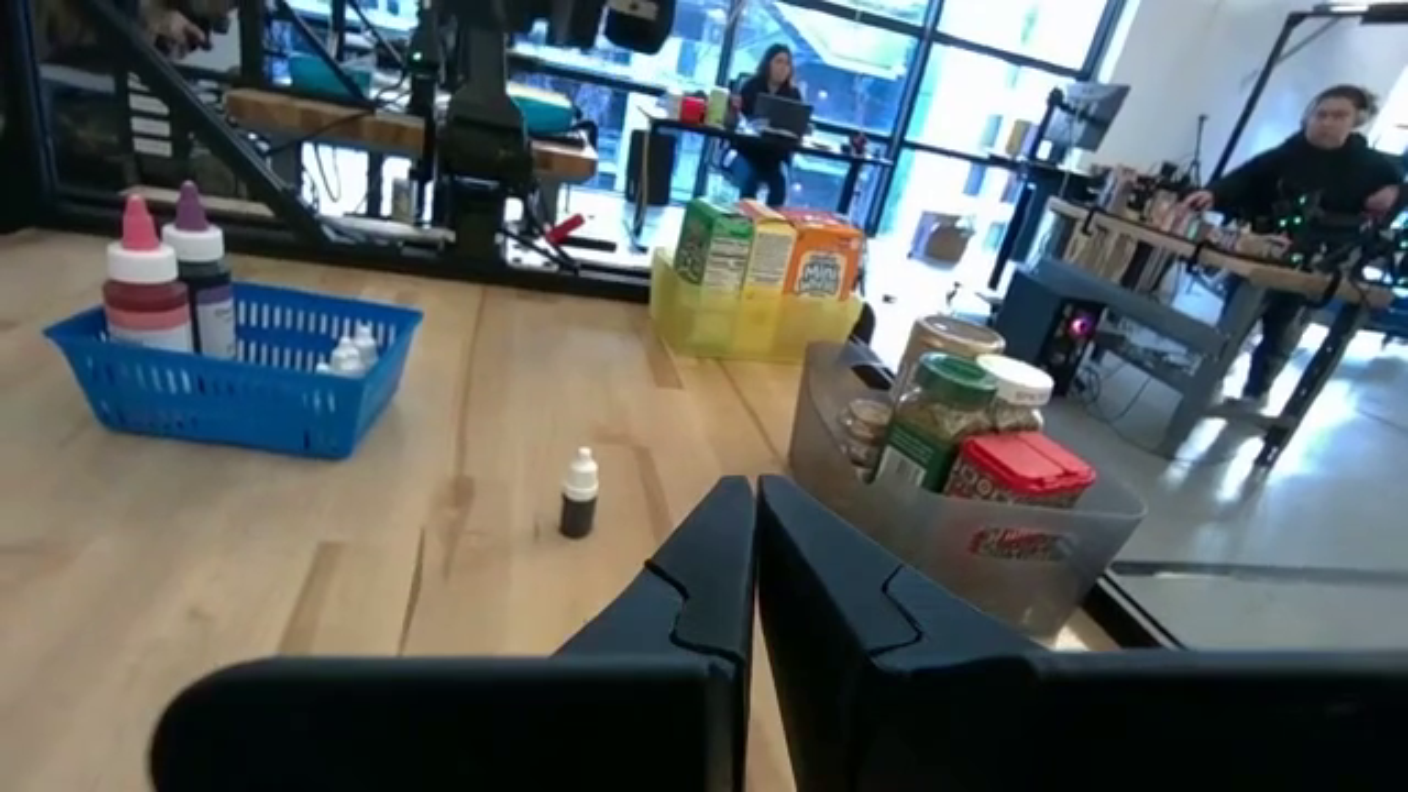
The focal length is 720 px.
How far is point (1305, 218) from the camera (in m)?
2.851
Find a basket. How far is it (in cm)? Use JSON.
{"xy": [251, 403], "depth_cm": 36.4}
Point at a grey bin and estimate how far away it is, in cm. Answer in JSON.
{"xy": [1019, 557], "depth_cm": 34.1}
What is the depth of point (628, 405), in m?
0.529
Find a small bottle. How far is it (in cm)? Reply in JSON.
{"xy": [579, 482], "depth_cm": 36.9}
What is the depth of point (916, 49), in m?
4.022
